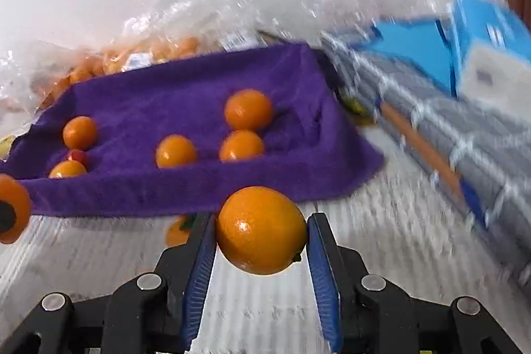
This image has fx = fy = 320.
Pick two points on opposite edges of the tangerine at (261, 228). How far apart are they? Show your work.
Physical size: about 3.3 cm
Endpoints: (261, 186), (261, 275)
Apparent size = 275 - 186 = 89 px
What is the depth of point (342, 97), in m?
0.320
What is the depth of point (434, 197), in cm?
19.8
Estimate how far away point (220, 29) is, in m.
0.429
